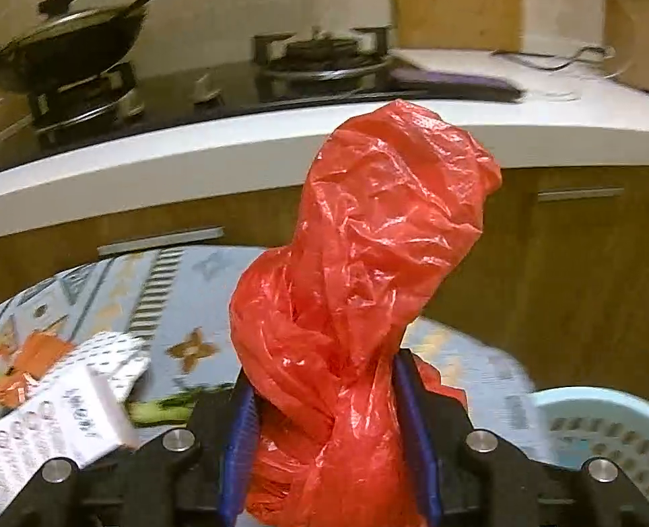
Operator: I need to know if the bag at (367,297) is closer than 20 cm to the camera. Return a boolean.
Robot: True
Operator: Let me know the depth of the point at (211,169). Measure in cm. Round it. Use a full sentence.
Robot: The distance between the lens and the point at (211,169) is 37 cm.
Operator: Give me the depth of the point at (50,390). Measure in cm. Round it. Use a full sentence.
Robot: Seen from the camera, the point at (50,390) lies at a depth of 19 cm.
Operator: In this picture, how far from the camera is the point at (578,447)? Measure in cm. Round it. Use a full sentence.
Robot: The point at (578,447) sits 33 cm from the camera.
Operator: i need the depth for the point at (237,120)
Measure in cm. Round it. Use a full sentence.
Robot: Along the camera's viewing axis, the point at (237,120) is 41 cm out.
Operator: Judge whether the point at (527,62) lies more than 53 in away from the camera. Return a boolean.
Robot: False
